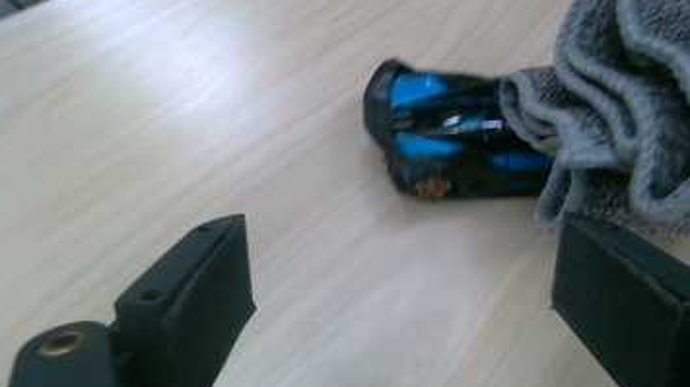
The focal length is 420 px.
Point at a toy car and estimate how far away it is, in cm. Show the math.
Position in the image: (457, 156)
Edges: (367, 122), (546, 155)
Apparent span = √((546 - 367)² + (155 - 122)²) = 182 px
True span ≈ 8.3 cm
Distance from the camera = focal length × true span / apparent span = 420 × 8.3 / 182 = 19.2 cm
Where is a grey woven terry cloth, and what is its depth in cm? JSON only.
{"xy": [646, 109], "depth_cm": 11.0}
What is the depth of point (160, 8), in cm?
29.9
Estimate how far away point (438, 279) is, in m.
0.186
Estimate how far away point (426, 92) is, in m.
0.209
